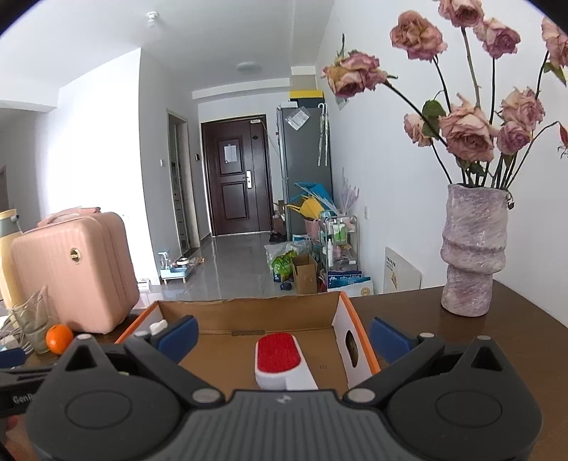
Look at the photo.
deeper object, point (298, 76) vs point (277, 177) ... point (277, 177)
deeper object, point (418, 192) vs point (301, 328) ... point (418, 192)
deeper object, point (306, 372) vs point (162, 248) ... point (162, 248)
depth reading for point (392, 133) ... 1131 mm
